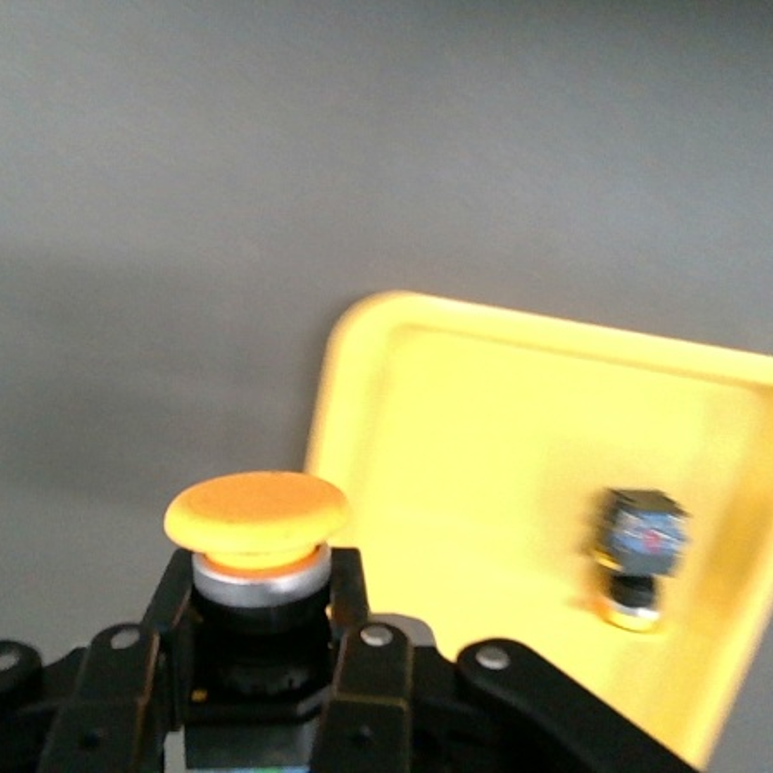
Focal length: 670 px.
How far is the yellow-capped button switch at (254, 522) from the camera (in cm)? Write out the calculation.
Real size: about 3.8 cm
Edges: (164, 522), (344, 522)
Size in the image = 344 - 164 = 180 px
Distance = focal length * real size / size in the image = 670 * 3.8 / 180 = 14.1 cm
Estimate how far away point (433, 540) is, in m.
0.403
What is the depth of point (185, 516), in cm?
14.1
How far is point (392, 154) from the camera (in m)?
0.344
